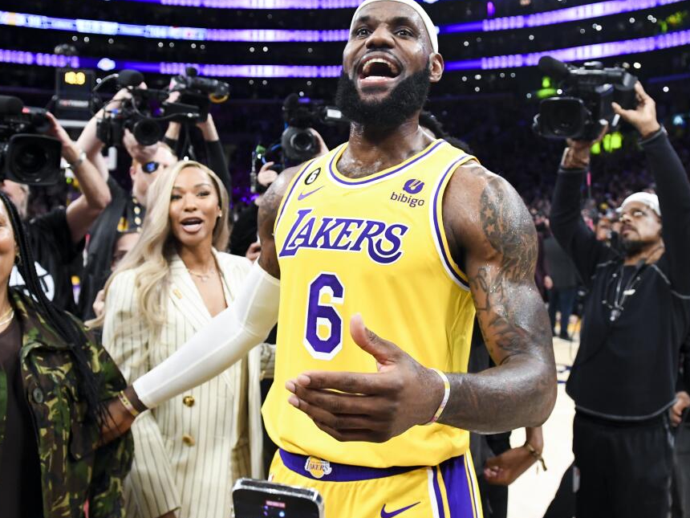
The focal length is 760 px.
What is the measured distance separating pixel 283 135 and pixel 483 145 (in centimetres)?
2740

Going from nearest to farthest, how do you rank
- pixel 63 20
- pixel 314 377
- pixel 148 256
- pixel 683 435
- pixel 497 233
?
pixel 314 377
pixel 497 233
pixel 148 256
pixel 683 435
pixel 63 20

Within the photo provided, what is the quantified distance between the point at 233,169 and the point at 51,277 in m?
26.5

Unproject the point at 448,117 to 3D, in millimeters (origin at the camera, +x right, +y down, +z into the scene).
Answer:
(4279, -5848, 31555)

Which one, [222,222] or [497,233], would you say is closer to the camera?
[497,233]

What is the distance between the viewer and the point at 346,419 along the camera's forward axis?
127 cm

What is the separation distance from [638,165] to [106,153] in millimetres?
23611

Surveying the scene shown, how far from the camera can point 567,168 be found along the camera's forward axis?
3.71 m

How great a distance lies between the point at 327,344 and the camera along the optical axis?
1843mm

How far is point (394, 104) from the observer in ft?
6.50

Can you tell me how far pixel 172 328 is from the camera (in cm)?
279

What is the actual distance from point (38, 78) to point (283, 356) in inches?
1133

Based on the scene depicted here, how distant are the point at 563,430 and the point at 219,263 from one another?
4783 millimetres

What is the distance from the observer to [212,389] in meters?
2.78

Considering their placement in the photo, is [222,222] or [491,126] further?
[491,126]

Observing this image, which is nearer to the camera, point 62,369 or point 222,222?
point 62,369

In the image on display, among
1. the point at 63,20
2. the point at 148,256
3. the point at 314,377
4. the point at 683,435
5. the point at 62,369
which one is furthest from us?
the point at 63,20

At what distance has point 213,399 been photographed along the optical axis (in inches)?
109

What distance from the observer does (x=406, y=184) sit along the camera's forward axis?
1856 mm

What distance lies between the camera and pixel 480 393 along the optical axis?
4.88ft

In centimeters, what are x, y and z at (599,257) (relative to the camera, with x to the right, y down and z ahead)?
(130, -1, 400)

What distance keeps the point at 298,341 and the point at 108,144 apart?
92.5 inches

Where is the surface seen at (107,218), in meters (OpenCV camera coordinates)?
(-1.35, -0.23, 4.21)
